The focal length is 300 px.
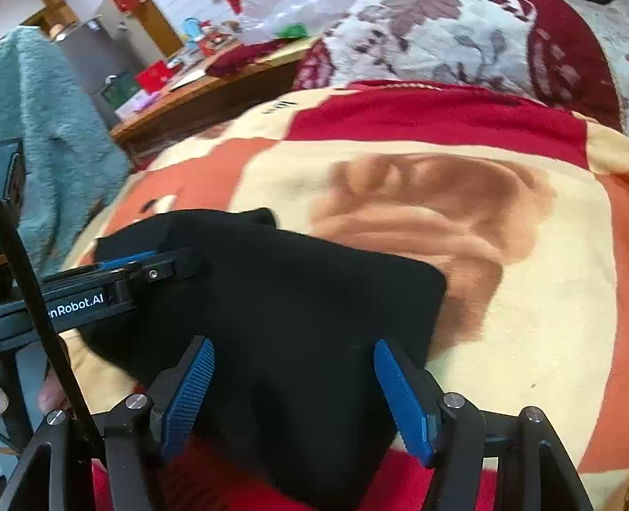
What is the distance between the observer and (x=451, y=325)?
0.474ft

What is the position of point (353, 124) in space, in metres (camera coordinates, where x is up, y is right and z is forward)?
(0.133, 0.041, 0.282)

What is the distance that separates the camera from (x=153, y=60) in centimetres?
211.0

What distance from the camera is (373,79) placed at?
14.22 inches

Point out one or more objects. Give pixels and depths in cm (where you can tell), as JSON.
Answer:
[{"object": "pants", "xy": [312, 290], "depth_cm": 14.2}, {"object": "teal fleece garment", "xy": [28, 117]}]

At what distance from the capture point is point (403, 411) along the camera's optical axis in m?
0.08

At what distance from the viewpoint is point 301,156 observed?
10.38 inches

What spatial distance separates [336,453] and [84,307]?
0.406 ft

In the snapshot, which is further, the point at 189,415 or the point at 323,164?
the point at 323,164

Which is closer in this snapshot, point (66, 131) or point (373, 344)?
point (373, 344)

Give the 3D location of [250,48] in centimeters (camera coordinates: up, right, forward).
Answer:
(59.4, -16.9, 68.5)

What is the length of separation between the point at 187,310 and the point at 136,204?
323 mm

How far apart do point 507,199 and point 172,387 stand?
8.41 inches

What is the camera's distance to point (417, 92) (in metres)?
0.27

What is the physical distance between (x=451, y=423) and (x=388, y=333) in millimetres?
62

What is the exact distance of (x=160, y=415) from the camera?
2.45 inches

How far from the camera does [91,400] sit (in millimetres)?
184

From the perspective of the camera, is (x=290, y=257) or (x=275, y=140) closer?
(x=290, y=257)
